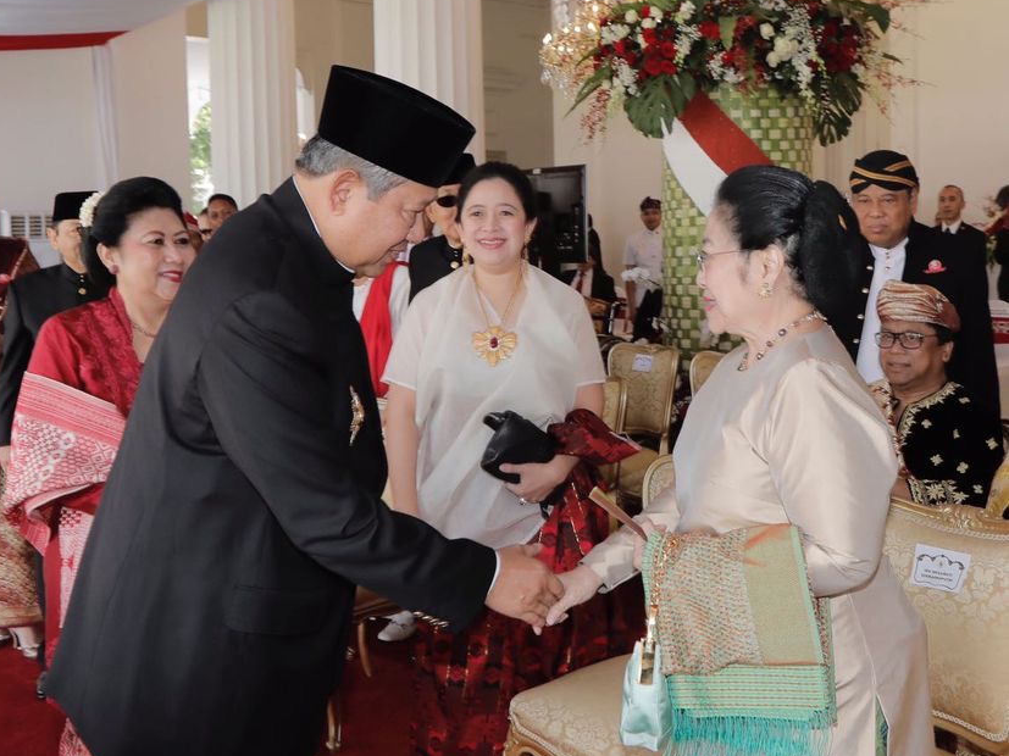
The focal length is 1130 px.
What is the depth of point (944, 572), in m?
2.195
